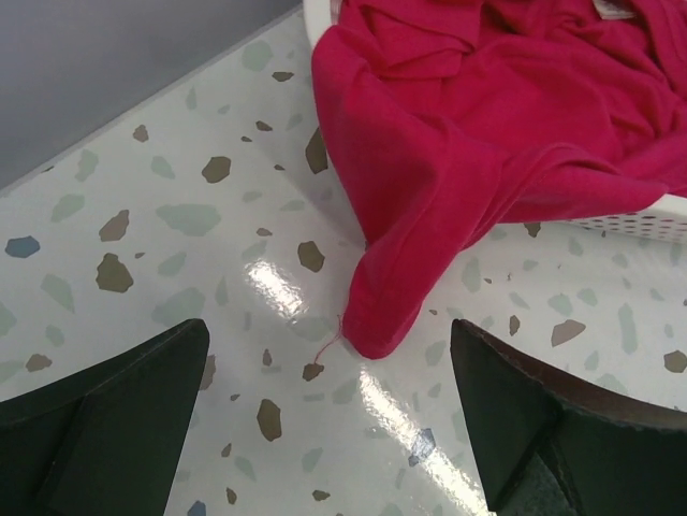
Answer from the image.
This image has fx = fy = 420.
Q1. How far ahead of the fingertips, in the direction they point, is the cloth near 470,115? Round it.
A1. 17 cm or so.

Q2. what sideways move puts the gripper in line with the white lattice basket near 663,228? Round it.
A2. Something like 19 cm to the right.

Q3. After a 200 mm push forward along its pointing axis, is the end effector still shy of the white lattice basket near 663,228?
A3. No.

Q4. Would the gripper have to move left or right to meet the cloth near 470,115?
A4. I'm going with right.

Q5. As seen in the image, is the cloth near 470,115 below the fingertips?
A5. No.

